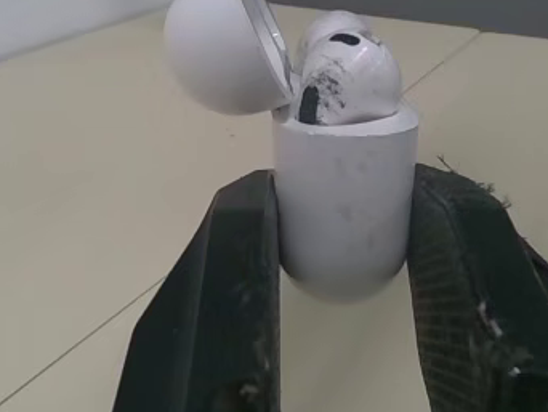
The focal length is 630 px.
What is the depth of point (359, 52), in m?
0.084
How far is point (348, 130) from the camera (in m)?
0.081
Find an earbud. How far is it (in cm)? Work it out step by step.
Position in the image: (348, 72)
Endpoints: (302, 78), (401, 78)
Size in the image = 401 − 302 = 99 px
Real size ≈ 1.3 cm
Distance = focal length × real size / size in the image = 630 × 1.3 / 99 = 8.3 cm
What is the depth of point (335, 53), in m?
0.085
